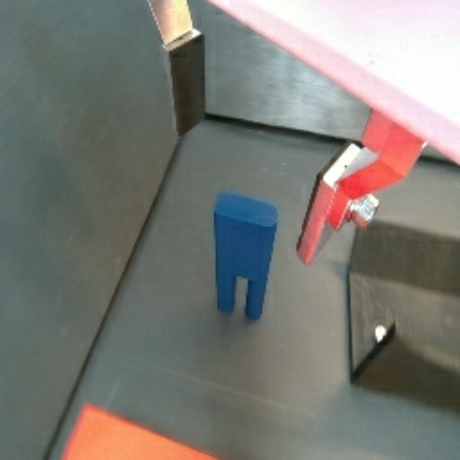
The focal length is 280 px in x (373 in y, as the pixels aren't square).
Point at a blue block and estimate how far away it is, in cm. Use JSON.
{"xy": [245, 229], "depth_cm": 17.5}
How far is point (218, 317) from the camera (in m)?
0.248
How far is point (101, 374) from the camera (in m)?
0.224
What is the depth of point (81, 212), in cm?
24.2
